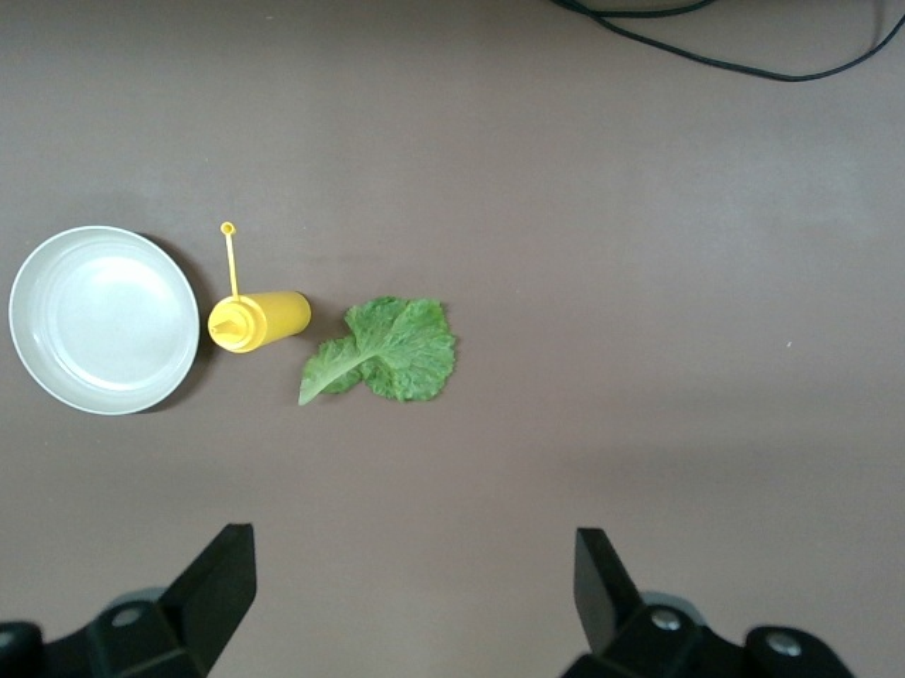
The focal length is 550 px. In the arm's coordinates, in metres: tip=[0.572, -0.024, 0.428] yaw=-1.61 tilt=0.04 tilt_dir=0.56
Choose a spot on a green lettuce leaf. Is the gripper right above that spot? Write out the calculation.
Green lettuce leaf: pixel (400, 346)
Where the gripper would land: (450, 363)
Error right in the picture ≈ -0.051 m
Error up in the picture ≈ 0.019 m
Picture right, in the arm's axes = (cos(yaw), sin(yaw)) = (cos(-1.61), sin(-1.61)) = (-0.039, -0.999)
Picture up, in the arm's axes = (-sin(yaw), cos(yaw)) = (0.999, -0.039)
Move = error right · picture right + error up · picture up = -0.051 · (-0.039, -0.999) + 0.019 · (0.999, -0.039) = (0.021, 0.050) m
New position = tip + move = (0.572, -0.024) + (0.021, 0.050) = (0.593, 0.026) m
Length of the move = √(0.021² + 0.050²) = 0.054 m
Lined up (within 0.02 m)? 0.054 ≥ 0.02, so no
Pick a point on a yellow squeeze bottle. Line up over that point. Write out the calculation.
Yellow squeeze bottle: pixel (246, 321)
Where the gripper would land: (450, 363)
Error right in the picture ≈ -0.159 m
Error up in the picture ≈ 0.054 m
Picture right, in the arm's axes = (cos(yaw), sin(yaw)) = (cos(-1.61), sin(-1.61)) = (-0.039, -0.999)
Picture up, in the arm's axes = (-sin(yaw), cos(yaw)) = (0.999, -0.039)
Move = error right · picture right + error up · picture up = -0.159 · (-0.039, -0.999) + 0.054 · (0.999, -0.039) = (0.060, 0.157) m
New position = tip + move = (0.572, -0.024) + (0.060, 0.157) = (0.632, 0.133) m
Length of the move = √(0.060² + 0.157²) = 0.168 m
Lined up already (within 0.02 m)? 0.168 ≥ 0.02, so no
